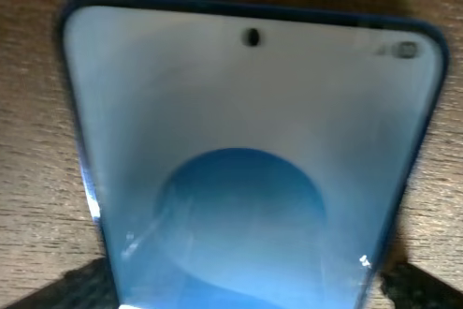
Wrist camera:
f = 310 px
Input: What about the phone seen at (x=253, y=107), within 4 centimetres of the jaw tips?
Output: No.
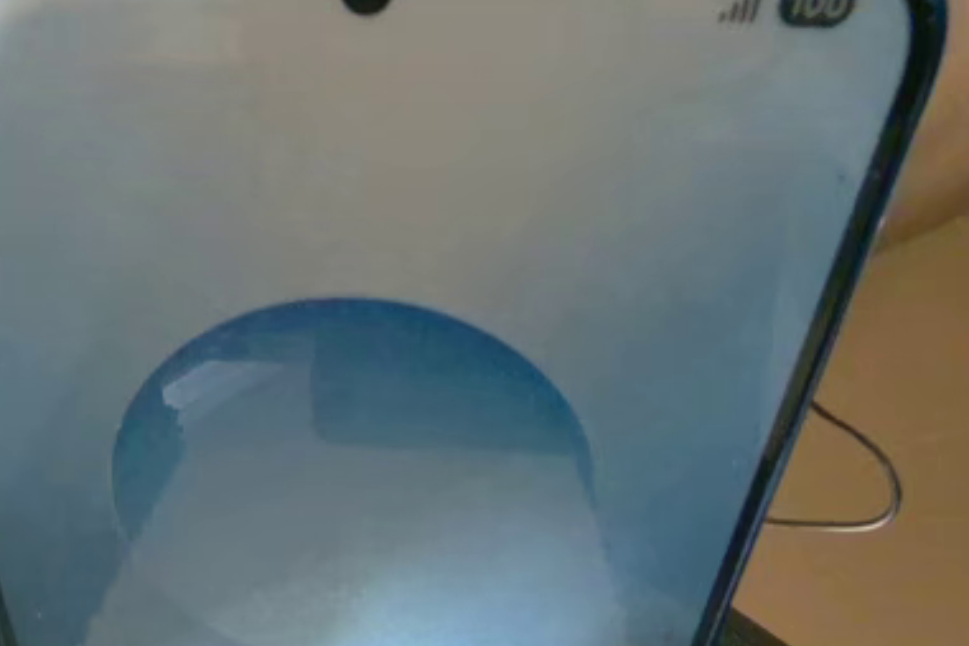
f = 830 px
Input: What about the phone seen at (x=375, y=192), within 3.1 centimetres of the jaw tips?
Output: No.
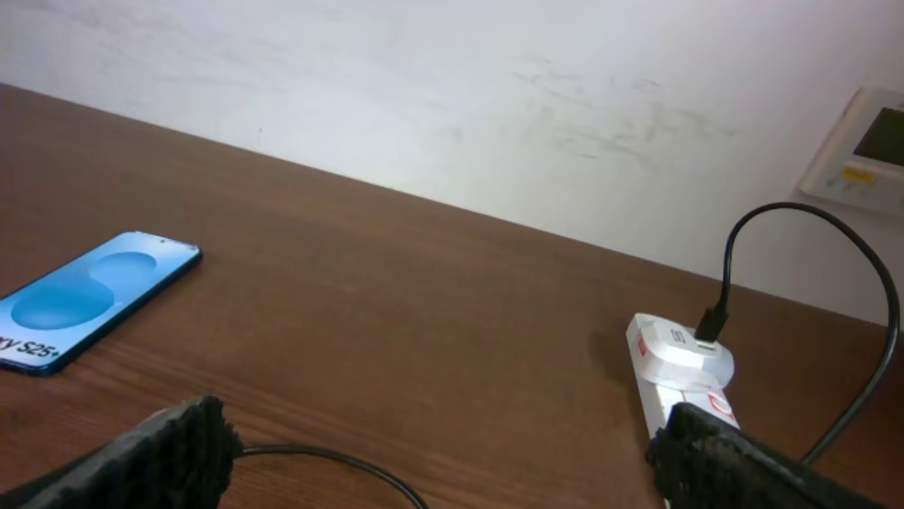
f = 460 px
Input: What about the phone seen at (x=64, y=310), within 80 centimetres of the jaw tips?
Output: Yes.
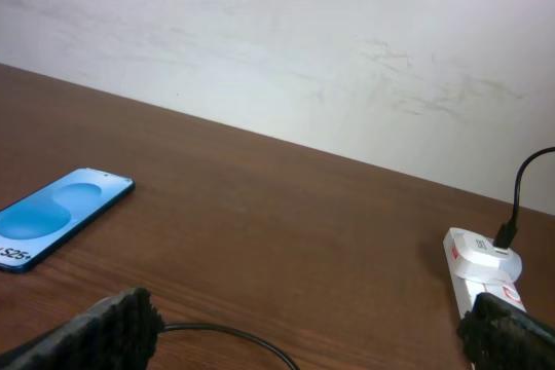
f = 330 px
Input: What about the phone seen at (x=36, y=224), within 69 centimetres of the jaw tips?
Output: Yes.
